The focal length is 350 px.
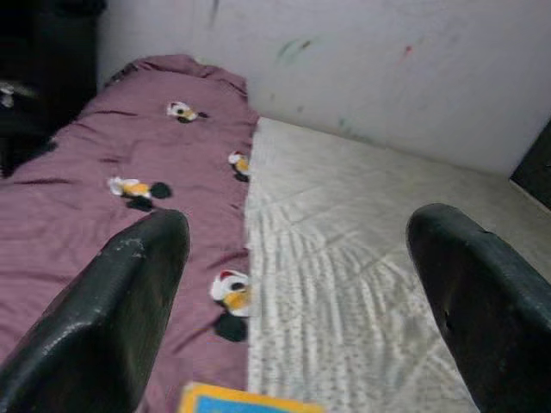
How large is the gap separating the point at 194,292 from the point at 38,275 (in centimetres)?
22.1

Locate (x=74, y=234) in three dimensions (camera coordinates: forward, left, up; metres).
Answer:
(0.594, 0.346, -0.049)

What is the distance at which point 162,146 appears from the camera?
2.980 ft

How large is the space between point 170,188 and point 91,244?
0.235 m

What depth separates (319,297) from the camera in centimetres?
64.9

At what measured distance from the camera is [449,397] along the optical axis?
0.541 m

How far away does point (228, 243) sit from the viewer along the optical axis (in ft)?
2.175

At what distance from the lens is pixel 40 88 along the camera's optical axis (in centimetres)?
100.1

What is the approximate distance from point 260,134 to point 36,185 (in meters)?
0.714

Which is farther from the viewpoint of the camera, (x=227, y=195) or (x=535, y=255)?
(x=535, y=255)

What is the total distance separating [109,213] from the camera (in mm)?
659

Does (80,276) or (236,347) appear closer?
(80,276)

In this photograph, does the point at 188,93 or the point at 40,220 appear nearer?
the point at 40,220

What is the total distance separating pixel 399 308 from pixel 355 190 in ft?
1.504

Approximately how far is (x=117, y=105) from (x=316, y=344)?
33.82 inches

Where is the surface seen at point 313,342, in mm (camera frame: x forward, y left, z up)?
(562, -56, -218)

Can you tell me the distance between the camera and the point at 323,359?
1.770 ft

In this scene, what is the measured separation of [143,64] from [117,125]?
15.83 inches

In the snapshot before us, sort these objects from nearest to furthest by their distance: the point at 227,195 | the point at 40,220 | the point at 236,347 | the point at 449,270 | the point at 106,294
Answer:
1. the point at 106,294
2. the point at 449,270
3. the point at 236,347
4. the point at 40,220
5. the point at 227,195

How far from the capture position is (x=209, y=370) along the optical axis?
456 millimetres

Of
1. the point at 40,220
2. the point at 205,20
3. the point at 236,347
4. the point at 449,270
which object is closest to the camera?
the point at 449,270

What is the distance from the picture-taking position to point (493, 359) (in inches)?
2.59

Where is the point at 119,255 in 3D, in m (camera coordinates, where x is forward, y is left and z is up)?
(0.069, 0.031, -0.010)
